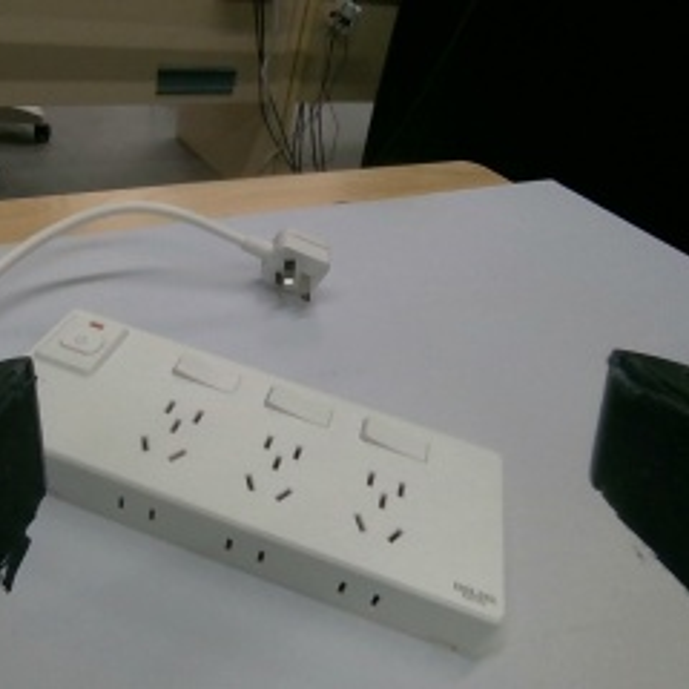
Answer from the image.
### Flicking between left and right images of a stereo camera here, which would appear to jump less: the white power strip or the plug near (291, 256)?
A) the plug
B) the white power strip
A) the plug

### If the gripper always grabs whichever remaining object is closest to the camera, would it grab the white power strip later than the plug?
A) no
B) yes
A) no

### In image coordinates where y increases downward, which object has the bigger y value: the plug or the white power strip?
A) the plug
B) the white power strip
B) the white power strip

